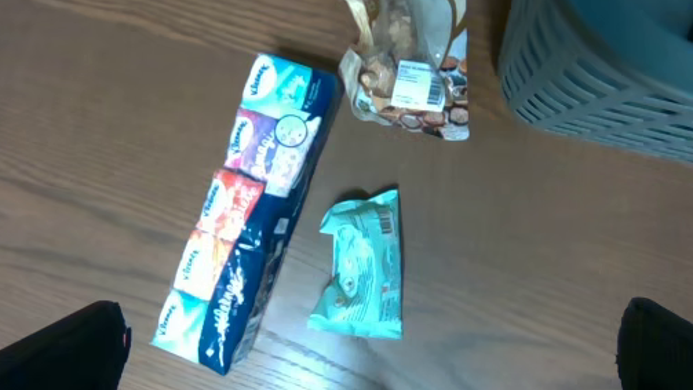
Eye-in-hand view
> How far in front of the end effector tip, along its axis, is the long blue multipack at column 239, row 239, in inches? Just the number.
9.1
> how much further does the gripper need to advance to be level with the small teal packet at column 357, row 312
(Unit: inches) Just the number.
8.3
> The gripper needs to line up with the small teal packet at column 357, row 312; what side-to-side move does that take, in inches? Just the number. Count left as positive.
-0.6
> Is the long blue multipack at column 239, row 239 left or right of the gripper, and by how much, in inches? Just the number. Positive means left.
+3.2
